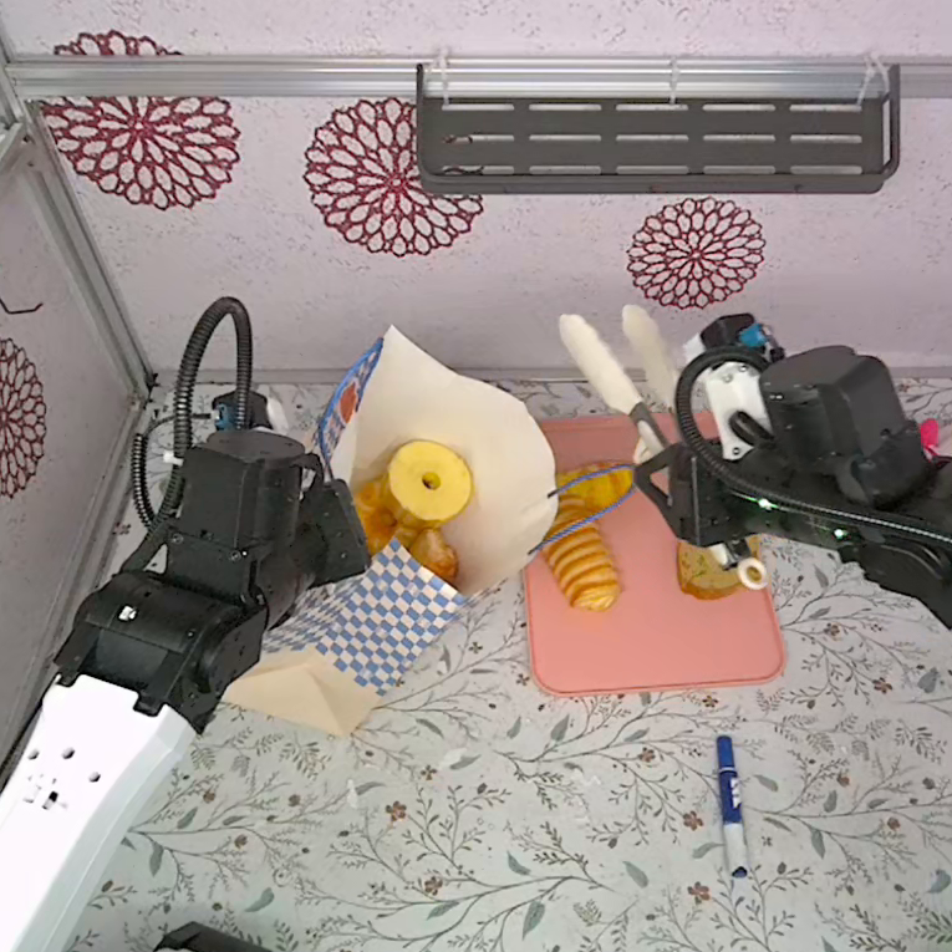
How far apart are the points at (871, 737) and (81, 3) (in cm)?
106.0
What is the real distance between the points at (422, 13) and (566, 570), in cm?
58.8
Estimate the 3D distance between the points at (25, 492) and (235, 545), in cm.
63.8
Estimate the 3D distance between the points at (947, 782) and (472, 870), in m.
0.461
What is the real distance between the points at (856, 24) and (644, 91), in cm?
22.1
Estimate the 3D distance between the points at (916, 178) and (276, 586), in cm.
88.2
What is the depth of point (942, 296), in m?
1.195
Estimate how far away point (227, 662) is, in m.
0.496
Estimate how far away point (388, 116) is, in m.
1.002
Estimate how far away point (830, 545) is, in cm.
54.0
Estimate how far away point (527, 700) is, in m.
0.948
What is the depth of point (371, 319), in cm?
121.7
